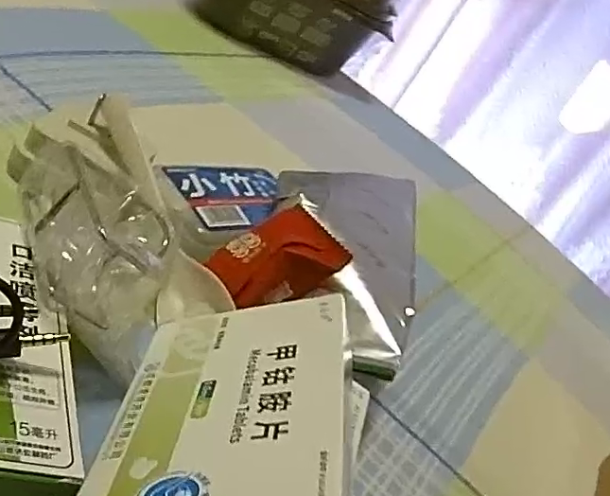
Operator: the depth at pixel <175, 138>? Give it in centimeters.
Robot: 42.7 centimeters
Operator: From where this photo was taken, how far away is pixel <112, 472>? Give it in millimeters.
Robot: 155 millimeters
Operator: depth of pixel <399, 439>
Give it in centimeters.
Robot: 30.8 centimeters
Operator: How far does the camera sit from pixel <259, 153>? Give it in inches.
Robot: 18.7 inches
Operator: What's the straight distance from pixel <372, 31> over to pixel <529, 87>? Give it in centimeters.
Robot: 92.8 centimeters
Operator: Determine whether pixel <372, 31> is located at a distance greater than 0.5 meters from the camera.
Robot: yes
